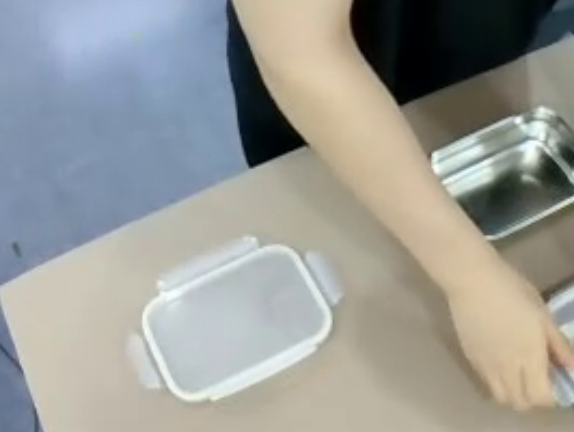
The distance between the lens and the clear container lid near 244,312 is 32.6 inches.
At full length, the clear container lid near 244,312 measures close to 9.1 inches.
